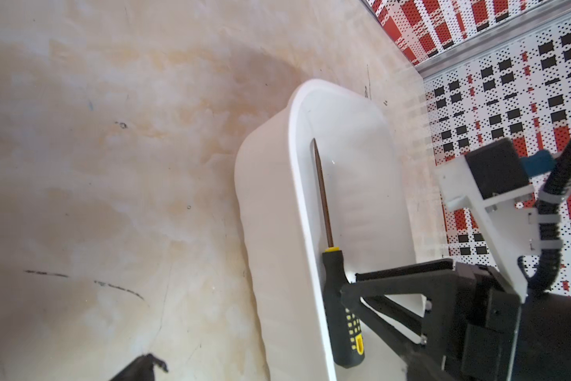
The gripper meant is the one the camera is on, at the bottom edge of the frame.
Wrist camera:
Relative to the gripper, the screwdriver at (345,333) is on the right.
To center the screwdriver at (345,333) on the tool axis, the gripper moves 5.7 centimetres right and 9.1 centimetres down.
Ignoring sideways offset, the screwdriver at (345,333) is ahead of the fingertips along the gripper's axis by 9.5 centimetres.
